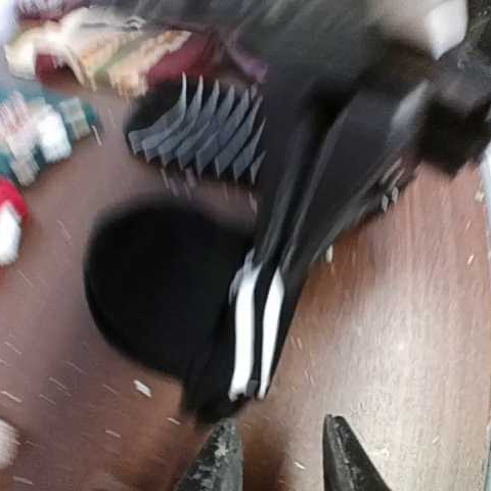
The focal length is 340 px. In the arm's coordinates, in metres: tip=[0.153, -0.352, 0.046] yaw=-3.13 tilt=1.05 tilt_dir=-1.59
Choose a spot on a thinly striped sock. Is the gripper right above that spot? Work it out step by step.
Thinly striped sock: pixel (198, 128)
Where the gripper would land: (277, 440)
Error right in the picture ~ -0.054 m
Error up in the picture ~ 0.180 m
Picture right, in the arm's axes = (cos(yaw), sin(yaw)) = (cos(-3.13), sin(-3.13)) = (-1.000, -0.012)
Picture up, in the arm's axes = (-sin(yaw), cos(yaw)) = (0.012, -1.000)
Move = error right * picture right + error up * picture up = -0.054 * (-1.000, -0.012) + 0.180 * (0.012, -1.000) = (0.056, -0.179) m
Goal = tip + move = (0.153, -0.352) + (0.056, -0.179) = (0.209, -0.531) m
Distance to move = sqrt(0.056**2 + (-0.179)**2) = 0.188 m
Lined up (within 0.02 m)? 0.188 >= 0.02, so no
